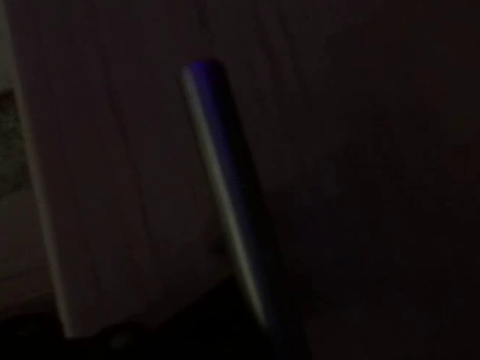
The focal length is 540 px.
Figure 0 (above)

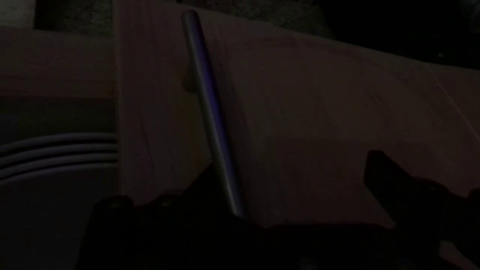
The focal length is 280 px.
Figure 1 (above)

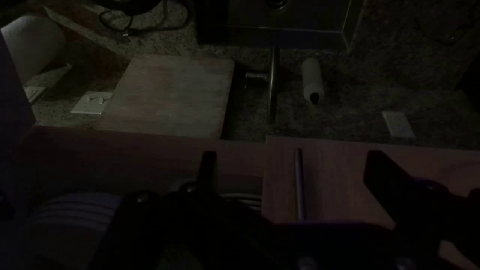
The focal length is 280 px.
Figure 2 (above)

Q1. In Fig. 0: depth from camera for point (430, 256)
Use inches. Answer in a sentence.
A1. Point (430, 256) appears at a camera distance of 7.1 inches.

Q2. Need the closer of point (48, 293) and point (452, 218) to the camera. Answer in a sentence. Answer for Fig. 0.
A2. For point (48, 293) versus point (452, 218), closer to the camera is point (452, 218).

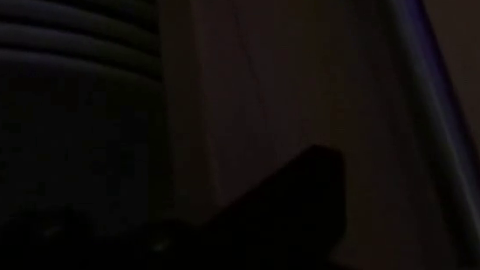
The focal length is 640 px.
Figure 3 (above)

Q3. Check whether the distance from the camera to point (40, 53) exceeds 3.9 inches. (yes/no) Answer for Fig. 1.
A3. Yes.

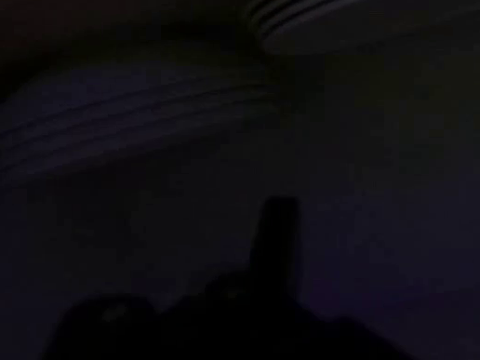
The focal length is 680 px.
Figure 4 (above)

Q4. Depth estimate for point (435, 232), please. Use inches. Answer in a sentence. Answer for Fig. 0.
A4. Point (435, 232) is at a depth of 7.3 inches.

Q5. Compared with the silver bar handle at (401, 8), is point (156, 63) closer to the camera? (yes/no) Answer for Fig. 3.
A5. No.

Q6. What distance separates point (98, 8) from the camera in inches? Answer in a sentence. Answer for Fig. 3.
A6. The depth of point (98, 8) is 7.8 inches.

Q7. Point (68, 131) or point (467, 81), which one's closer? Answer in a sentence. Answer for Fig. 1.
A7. Comparing point (467, 81) with point (68, 131), the nearer to the camera is point (68, 131).

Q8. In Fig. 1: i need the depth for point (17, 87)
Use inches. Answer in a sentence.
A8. Point (17, 87) is at a depth of 7.3 inches.

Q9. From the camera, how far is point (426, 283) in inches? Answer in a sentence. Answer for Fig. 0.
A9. Along the camera's viewing axis, point (426, 283) is 7.0 inches out.

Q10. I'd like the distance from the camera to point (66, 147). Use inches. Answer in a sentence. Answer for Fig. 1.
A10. Point (66, 147) has a depth from the camera of 8.0 inches.

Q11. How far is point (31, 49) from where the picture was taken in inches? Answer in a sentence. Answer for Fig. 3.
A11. The camera sees point (31, 49) at a depth of 7.3 inches.

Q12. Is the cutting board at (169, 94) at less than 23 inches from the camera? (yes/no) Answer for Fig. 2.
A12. No.

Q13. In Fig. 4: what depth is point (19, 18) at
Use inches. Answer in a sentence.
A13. Measured from the camera, point (19, 18) is 18.6 inches away.

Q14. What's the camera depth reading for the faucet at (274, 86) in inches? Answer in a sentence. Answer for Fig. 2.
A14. From where the picture was taken, the faucet at (274, 86) is about 28.8 inches away.

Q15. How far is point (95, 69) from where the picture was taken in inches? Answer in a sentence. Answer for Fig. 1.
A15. In camera coordinates, point (95, 69) has a depth of 8.4 inches.

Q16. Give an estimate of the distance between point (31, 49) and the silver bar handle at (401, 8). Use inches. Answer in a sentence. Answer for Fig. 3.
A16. The real-world distance between point (31, 49) and the silver bar handle at (401, 8) is approximately 4.0 inches.

